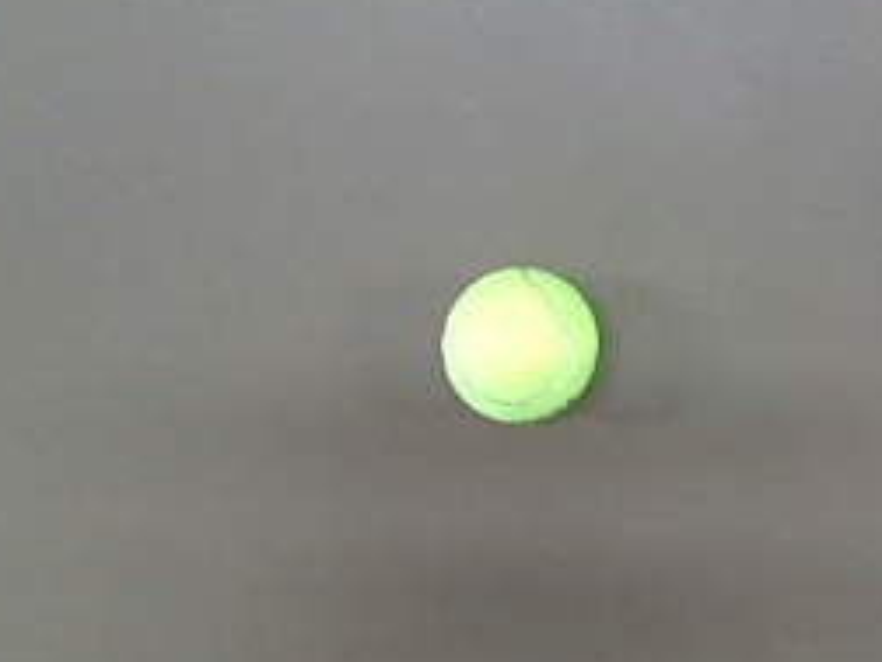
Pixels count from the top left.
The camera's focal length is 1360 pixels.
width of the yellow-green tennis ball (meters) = 0.065
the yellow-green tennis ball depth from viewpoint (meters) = 0.562
